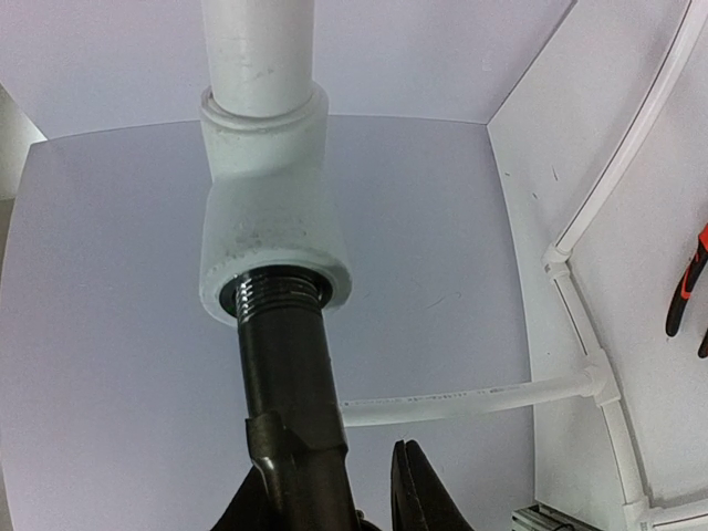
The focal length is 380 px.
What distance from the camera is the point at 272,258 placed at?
0.075m

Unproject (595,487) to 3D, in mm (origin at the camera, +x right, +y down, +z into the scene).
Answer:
(339, 301, 379)

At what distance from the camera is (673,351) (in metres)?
0.289

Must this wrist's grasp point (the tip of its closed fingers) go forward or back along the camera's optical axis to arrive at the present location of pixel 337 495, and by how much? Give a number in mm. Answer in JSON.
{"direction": "back", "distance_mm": 36}

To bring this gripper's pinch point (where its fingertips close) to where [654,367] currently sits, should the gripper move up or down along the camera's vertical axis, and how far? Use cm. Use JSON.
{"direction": "down", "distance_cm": 6.0}

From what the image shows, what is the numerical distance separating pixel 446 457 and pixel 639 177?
0.485 metres

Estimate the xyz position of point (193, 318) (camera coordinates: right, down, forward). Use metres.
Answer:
(-0.238, 0.080, 0.554)

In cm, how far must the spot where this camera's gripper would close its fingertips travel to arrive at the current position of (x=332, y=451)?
3.8

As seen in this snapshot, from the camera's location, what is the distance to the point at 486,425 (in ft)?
1.832

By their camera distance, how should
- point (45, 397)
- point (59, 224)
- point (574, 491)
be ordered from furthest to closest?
point (59, 224), point (45, 397), point (574, 491)

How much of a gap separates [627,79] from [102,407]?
2.839ft

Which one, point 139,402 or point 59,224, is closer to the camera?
point 139,402

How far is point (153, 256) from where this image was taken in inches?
22.45

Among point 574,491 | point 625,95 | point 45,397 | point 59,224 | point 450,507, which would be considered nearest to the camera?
point 450,507

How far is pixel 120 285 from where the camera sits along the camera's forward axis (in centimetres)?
55.1

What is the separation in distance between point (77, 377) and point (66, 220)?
28.3 cm

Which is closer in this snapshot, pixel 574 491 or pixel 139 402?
pixel 574 491

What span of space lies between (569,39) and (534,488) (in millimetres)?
716

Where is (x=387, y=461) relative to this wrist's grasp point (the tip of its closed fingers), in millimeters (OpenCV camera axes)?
(64, 247, 435)

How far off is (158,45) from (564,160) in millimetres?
617

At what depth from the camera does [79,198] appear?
0.578 m

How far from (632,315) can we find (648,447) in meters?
0.158

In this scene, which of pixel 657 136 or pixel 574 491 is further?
pixel 574 491

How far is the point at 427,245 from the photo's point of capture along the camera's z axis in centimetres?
62.6

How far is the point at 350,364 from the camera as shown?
0.563 metres

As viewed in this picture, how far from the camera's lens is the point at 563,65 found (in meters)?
0.431

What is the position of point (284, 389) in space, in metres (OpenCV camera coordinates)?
(-0.011, 0.022, 0.065)
